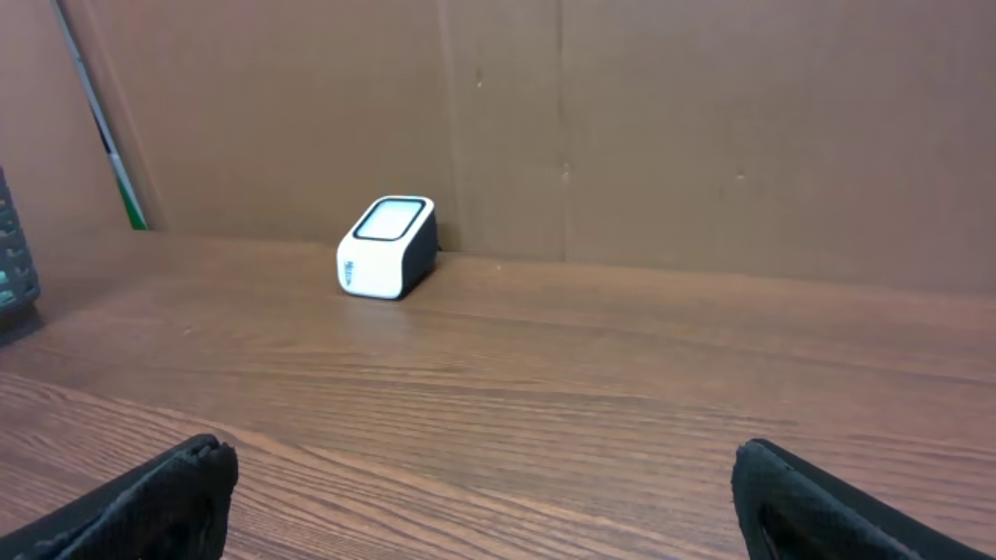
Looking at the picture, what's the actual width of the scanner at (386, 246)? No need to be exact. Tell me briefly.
roughly 13 centimeters
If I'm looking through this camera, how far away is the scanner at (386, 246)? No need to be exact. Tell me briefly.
It's about 58 centimeters away.
